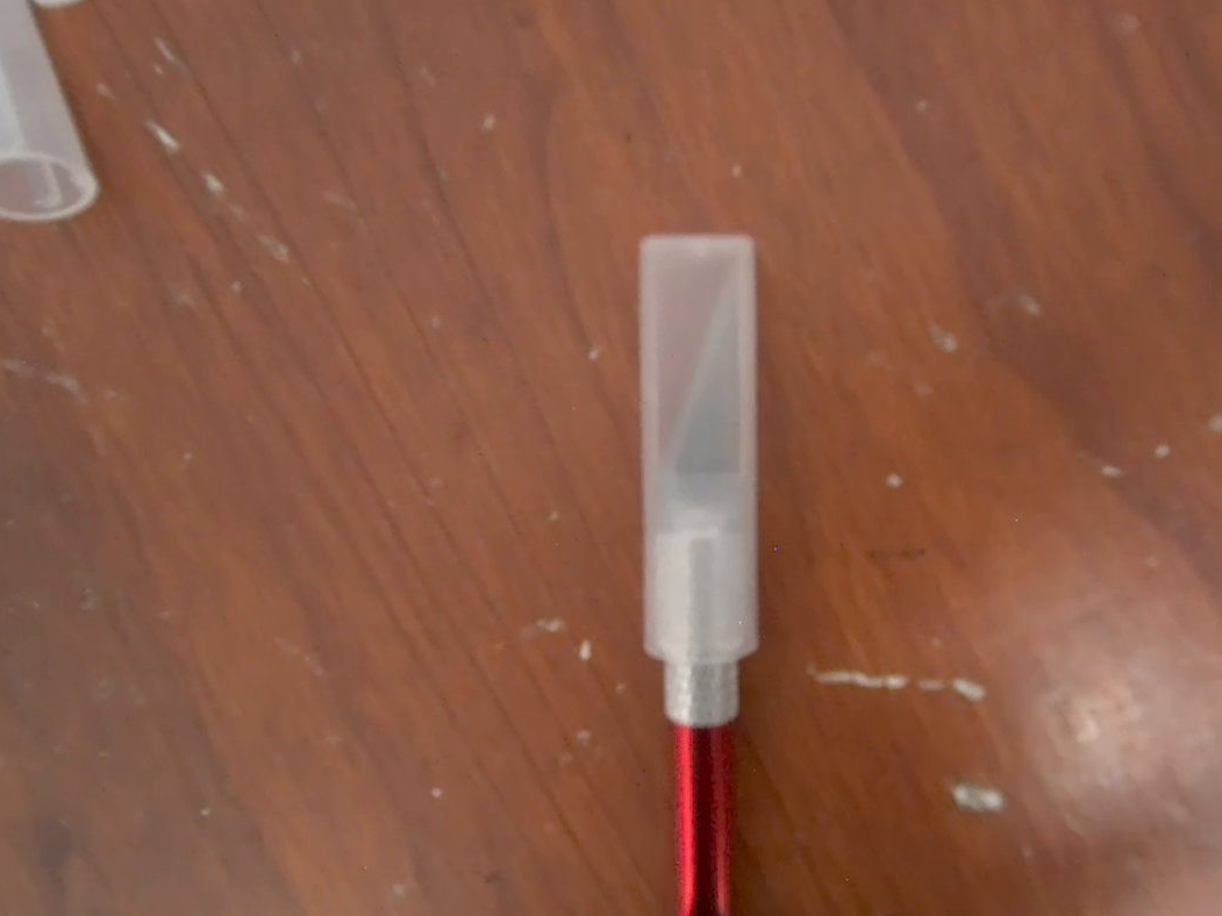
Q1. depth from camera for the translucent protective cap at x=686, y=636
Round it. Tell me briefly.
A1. That's 3 inches.

